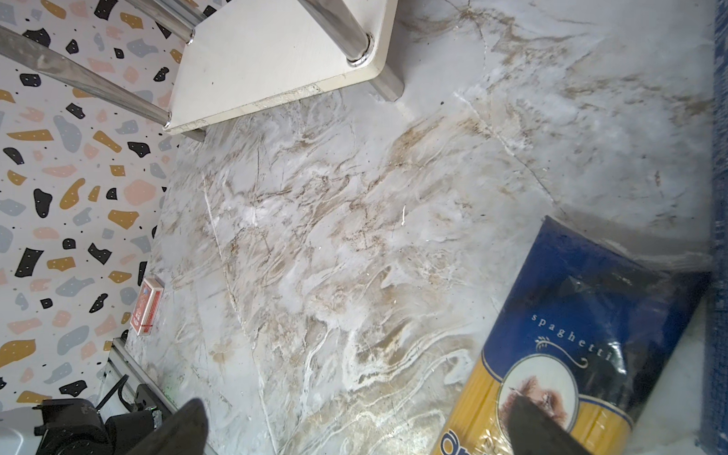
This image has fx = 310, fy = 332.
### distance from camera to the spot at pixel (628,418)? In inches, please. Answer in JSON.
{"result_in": 6.4}

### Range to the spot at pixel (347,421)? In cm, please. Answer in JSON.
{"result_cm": 28.0}

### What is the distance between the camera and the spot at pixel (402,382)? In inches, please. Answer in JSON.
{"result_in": 10.1}

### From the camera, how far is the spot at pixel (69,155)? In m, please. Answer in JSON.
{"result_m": 0.607}

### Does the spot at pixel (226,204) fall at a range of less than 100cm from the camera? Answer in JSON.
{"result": true}

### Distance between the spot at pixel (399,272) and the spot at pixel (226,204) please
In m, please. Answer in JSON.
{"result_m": 0.348}

